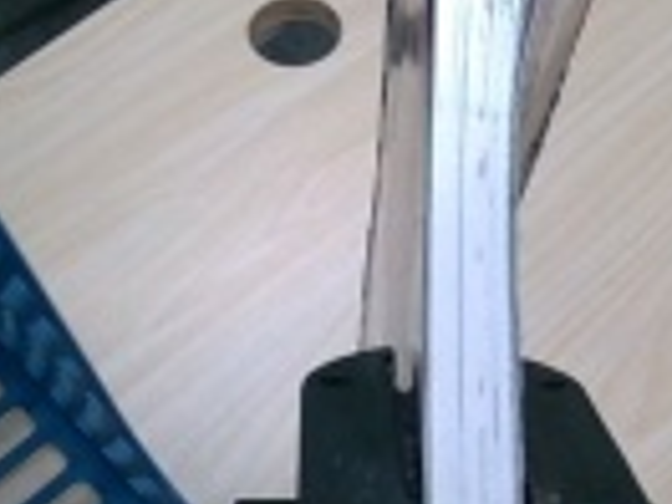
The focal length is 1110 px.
Relative to the camera, the spot at pixel (267, 470) is deeper than the magazine at (481, 165) by 38.1 cm.
Measured in 3D, the distance from the spot at pixel (308, 155) to the magazine at (481, 165) is 47.4 cm.
Straight-line distance, the spot at pixel (221, 17) to the spot at pixel (241, 2): 1.5 cm.
The z-distance from the camera to the spot at pixel (241, 2) is 61.8 cm.
Looking at the spot at pixel (308, 155) and the spot at pixel (22, 440), what sits nearer the lens is the spot at pixel (22, 440).
Going straight from the spot at pixel (282, 272) to the spot at pixel (267, 470) covers 10.1 cm.
The camera sees the spot at pixel (236, 104) at a depth of 58.1 cm.
